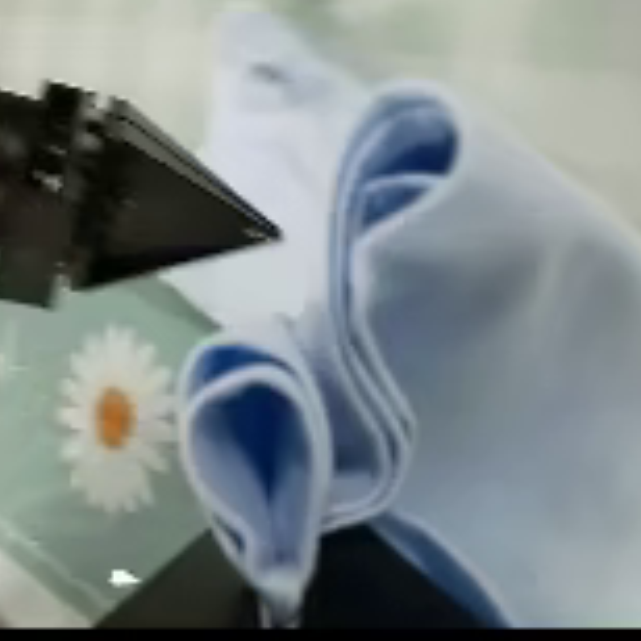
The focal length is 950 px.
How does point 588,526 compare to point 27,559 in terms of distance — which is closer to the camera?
point 588,526

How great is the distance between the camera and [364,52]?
1.633ft

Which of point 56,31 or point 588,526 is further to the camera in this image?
point 56,31

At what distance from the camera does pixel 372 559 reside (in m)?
0.156

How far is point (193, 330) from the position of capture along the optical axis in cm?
56.8

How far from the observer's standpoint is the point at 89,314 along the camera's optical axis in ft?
2.081

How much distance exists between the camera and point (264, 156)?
515 mm

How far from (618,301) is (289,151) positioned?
210mm

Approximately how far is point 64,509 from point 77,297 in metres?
0.144

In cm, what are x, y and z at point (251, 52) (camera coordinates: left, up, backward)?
(3.8, 14.8, -52.7)

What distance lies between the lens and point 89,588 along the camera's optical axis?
615 mm

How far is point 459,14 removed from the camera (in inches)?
18.25

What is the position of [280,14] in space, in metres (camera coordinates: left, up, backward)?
(0.022, 0.171, -0.535)

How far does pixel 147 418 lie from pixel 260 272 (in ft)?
0.438

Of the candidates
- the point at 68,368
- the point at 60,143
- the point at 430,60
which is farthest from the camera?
the point at 68,368

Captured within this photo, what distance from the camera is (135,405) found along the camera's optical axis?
0.598 metres

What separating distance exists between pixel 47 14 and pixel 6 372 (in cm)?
26.2

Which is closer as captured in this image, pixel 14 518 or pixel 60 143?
pixel 60 143

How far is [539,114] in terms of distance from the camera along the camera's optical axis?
437 millimetres

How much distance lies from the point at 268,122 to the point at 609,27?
181 mm

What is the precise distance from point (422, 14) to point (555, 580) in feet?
0.906

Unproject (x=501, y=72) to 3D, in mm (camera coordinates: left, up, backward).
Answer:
(-84, 115, -449)

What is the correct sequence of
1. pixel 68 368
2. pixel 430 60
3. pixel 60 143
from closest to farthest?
pixel 60 143 < pixel 430 60 < pixel 68 368
